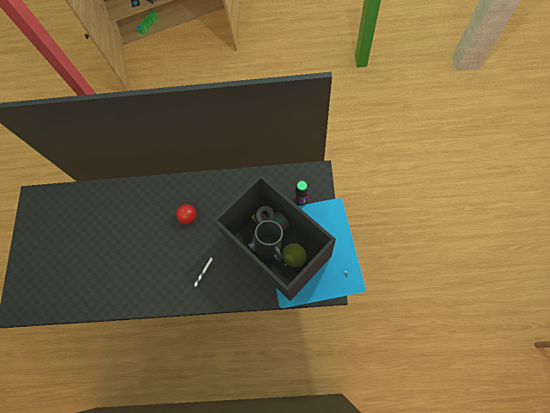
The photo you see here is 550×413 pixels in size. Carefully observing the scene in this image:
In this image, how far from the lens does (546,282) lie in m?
2.016

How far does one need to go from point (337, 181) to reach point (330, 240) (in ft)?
3.873

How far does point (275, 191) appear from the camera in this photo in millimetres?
1214

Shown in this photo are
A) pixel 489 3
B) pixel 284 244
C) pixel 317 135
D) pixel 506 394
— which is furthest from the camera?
pixel 489 3

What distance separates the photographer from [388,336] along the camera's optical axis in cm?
198.1

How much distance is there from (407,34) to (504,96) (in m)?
0.711

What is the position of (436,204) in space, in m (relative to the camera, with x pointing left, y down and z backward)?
(-0.879, -0.012, -2.196)

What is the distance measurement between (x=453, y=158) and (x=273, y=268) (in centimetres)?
145.5

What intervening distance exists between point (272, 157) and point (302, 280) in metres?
0.775

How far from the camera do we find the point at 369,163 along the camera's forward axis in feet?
7.570

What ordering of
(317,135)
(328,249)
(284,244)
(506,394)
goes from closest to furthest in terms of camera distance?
(328,249) → (284,244) → (317,135) → (506,394)

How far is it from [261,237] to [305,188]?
21.3cm

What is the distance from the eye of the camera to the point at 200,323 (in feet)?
6.776

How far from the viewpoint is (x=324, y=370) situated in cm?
194.9

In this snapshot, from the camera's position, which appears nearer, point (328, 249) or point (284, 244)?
point (328, 249)

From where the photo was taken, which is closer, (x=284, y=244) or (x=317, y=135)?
(x=284, y=244)

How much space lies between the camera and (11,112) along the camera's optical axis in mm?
1400

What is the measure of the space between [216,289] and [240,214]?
264 mm

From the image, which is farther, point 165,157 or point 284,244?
point 165,157

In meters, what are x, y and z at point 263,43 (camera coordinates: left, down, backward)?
(0.076, -1.070, -2.660)

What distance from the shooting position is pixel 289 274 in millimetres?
1335

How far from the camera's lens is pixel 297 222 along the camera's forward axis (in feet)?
4.254

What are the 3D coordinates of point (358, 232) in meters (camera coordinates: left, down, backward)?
(-0.449, 0.141, -2.172)
